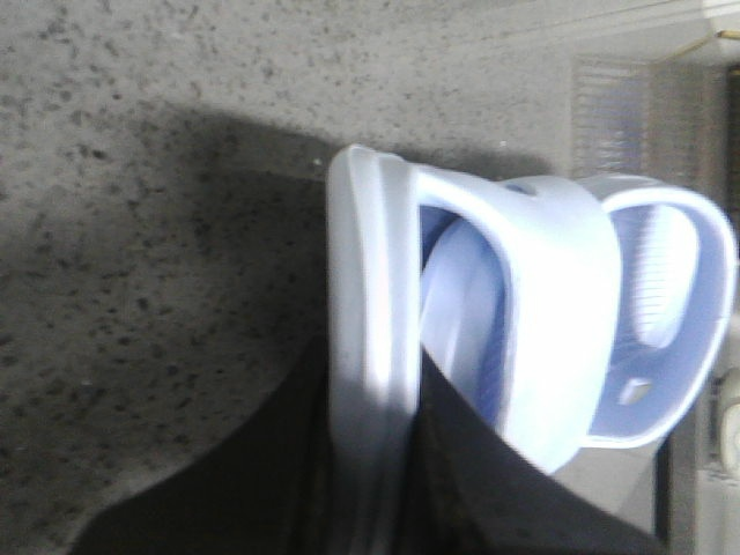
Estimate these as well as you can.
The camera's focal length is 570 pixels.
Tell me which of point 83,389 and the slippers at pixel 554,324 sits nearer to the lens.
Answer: point 83,389
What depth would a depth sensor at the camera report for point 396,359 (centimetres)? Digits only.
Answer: 9.0
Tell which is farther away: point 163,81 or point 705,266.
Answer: point 705,266
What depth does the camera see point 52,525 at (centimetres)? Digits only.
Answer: 11.2
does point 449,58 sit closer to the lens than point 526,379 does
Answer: no
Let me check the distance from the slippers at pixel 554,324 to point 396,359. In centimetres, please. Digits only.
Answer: 7.1
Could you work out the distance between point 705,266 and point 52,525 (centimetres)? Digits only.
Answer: 24.4
